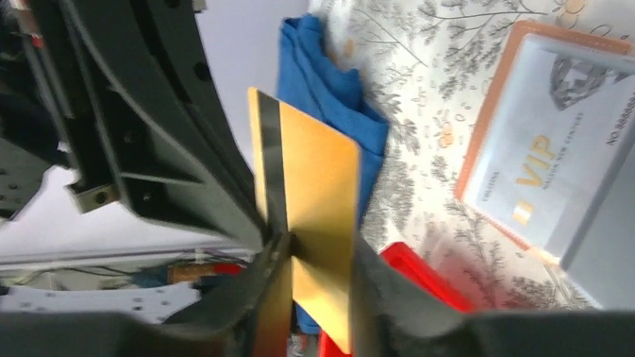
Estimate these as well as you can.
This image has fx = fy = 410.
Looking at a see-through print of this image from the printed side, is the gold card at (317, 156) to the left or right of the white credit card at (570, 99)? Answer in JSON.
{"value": "left"}
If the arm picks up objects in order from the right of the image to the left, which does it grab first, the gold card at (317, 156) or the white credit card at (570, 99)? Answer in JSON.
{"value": "the white credit card"}
